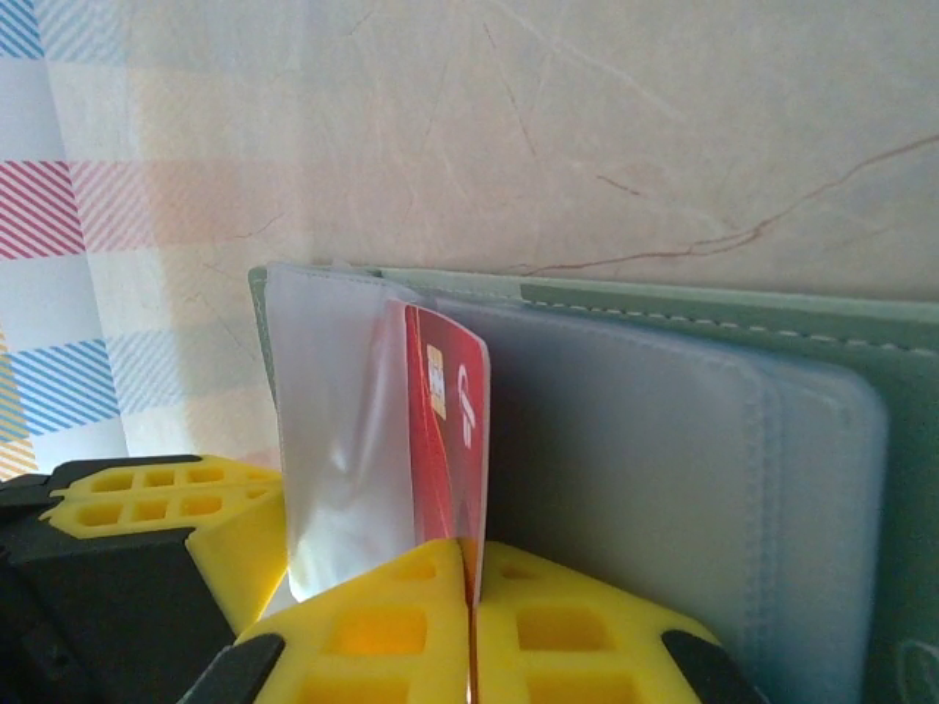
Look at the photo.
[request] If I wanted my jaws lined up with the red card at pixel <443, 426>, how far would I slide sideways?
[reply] left by 0.5 cm
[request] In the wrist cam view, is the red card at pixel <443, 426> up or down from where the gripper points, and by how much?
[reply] up by 2.0 cm
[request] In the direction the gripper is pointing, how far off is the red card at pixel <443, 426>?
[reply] 1.3 cm
